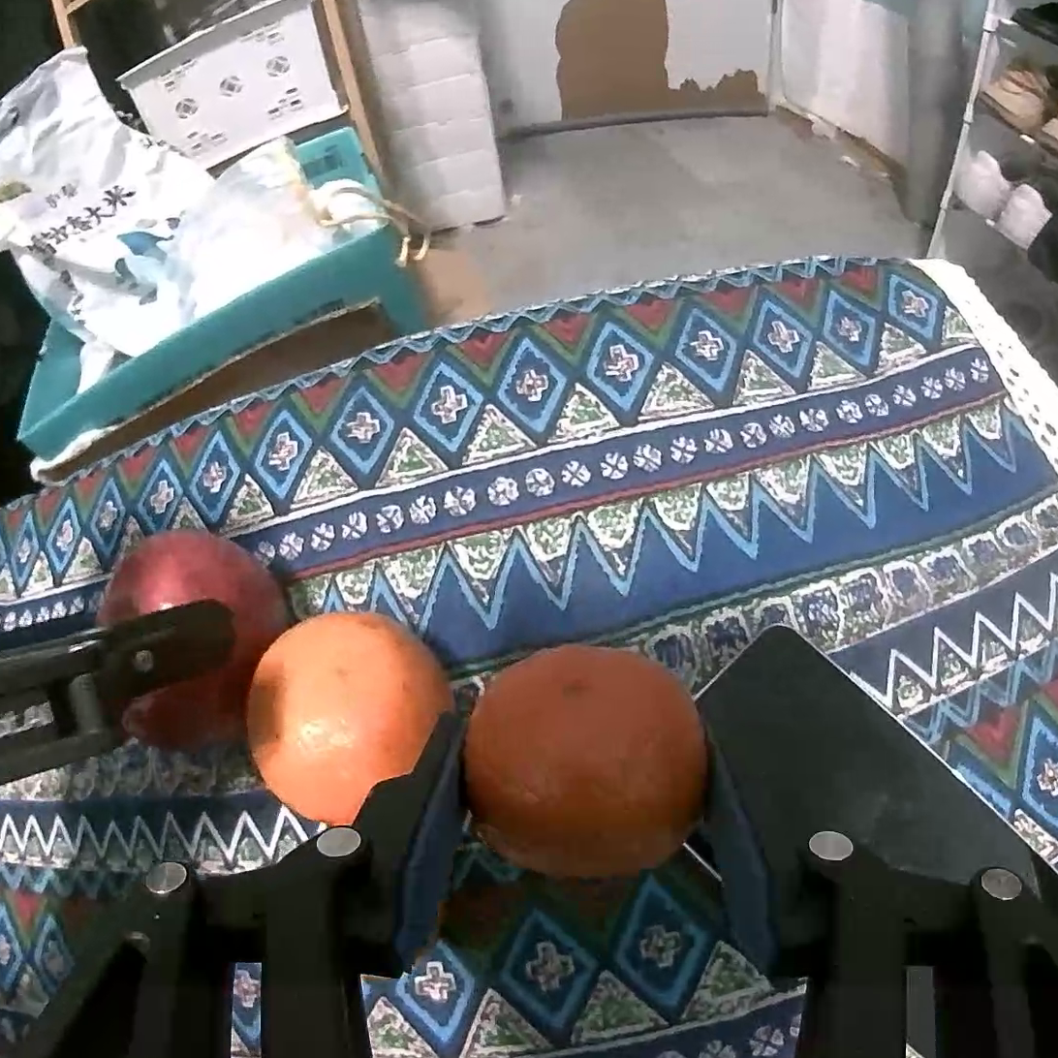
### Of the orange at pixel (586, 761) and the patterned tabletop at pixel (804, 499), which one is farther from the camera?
I think the patterned tabletop.

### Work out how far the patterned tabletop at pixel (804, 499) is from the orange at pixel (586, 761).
That's roughly 15.5 cm.

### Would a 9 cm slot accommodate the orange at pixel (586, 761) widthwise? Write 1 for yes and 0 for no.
1

